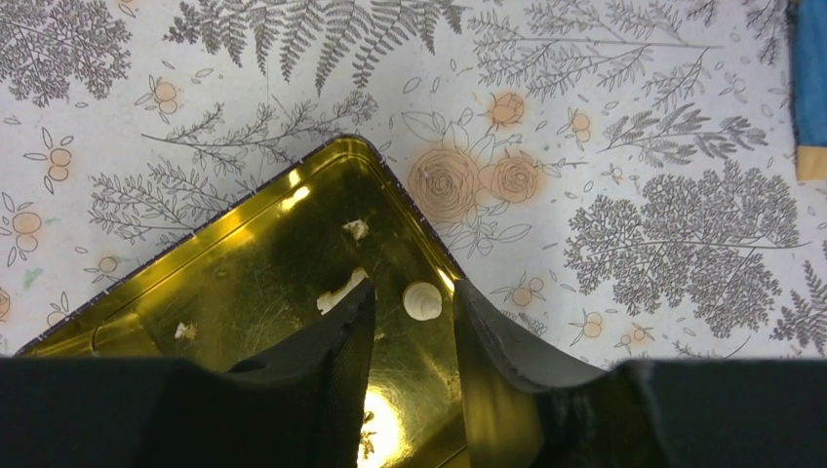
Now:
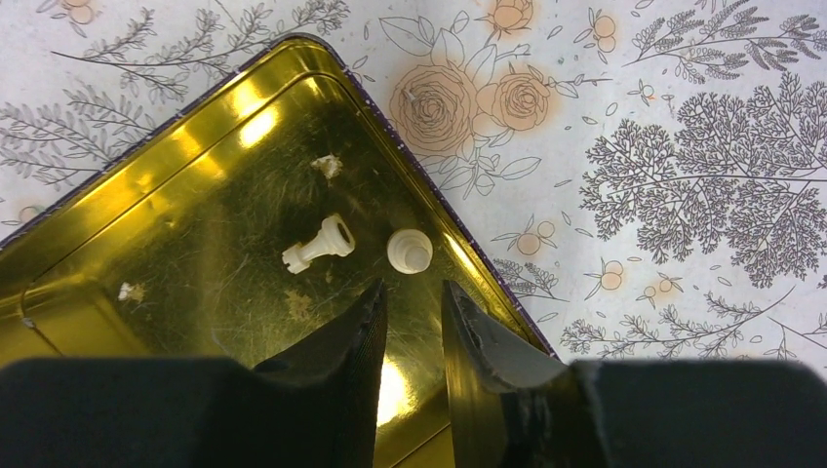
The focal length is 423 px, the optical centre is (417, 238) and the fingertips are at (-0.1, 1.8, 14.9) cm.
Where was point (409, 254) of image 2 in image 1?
[424, 304]
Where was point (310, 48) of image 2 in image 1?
[355, 142]
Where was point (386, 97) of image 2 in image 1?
[406, 174]
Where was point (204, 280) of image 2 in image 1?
[248, 322]
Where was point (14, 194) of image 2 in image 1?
[97, 246]
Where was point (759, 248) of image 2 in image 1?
[717, 303]
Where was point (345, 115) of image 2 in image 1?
[372, 188]
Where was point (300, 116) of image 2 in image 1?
[336, 188]
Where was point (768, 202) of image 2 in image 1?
[722, 264]
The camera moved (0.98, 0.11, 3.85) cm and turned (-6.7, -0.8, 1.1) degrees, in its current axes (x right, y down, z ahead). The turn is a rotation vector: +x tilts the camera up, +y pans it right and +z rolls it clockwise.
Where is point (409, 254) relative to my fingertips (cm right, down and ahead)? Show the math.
Match in image 1: (424, 304)
Lens distortion: small
With the camera's turn undone = (424, 304) rotated by (6.7, 0.8, -1.1) degrees = (431, 254)
Shift in x = 431 − 409 = 22 px
Pixels from centre = 431 − 417 = 14 px
Depth = (focal length × move right − pixels from centre × move ahead) / shift = (423 × 0.98 − 14 × 3.85) / 22 = (414.54 − 53.9) / 22 = 360.64 / 22 = 16.4 cm
Right of the camera = (x − centre x) × depth / focal length = (409 − 417) × 16.4 / 423 = -0.3 cm
Down from the camera = (y − centre y) × depth / focal length = (254 − 238) × 16.4 / 423 = 0.6 cm
Offset = (right, down, depth) − fingertips = (-0.3, 0.6, 16.4) − (-0.1, 1.8, 14.9) = (-0.2, -1.2, 1.5) cm
Between the fingers? no
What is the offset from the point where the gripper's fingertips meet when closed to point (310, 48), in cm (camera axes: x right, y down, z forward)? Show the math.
Match in image 1: (355, 142)
Lens distortion: small
With the camera's turn undone = (355, 142) rotated by (6.7, 0.8, -1.1) degrees = (357, 90)
Shift in x = 357 − 310 = 47 px
Pixels from centre = 357 − 417 = -60 px
Depth = (focal length × move right − pixels from centre × move ahead) / shift = (423 × 0.98 − (-60) × 3.85) / 47 = (414.54 − (-231)) / 47 = 645.54 / 47 = 13.7 cm
Right of the camera = (x − centre x) × depth / focal length = (310 − 417) × 13.7 / 423 = -3.5 cm
Down from the camera = (y − centre y) × depth / focal length = (48 − 238) × 13.7 / 423 = -6.2 cm
Offset = (right, down, depth) − fingertips = (-3.5, -6.2, 13.7) − (-0.1, 1.8, 14.9) = (-3.4, -8.0, -1.2) cm
Between the fingers? no
